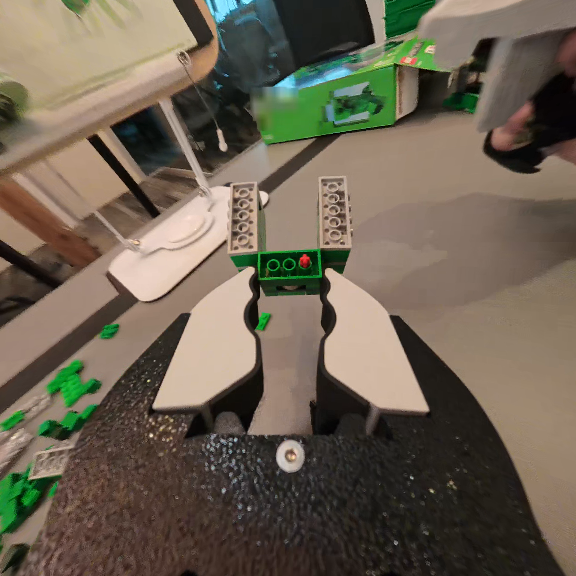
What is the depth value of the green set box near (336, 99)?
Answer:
Somewhere near 0.390 meters.
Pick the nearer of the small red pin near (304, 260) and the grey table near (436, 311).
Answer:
The small red pin, I think.
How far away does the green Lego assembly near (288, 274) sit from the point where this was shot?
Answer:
About 0.125 meters.
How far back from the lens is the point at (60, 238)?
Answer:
That's 1.814 meters.
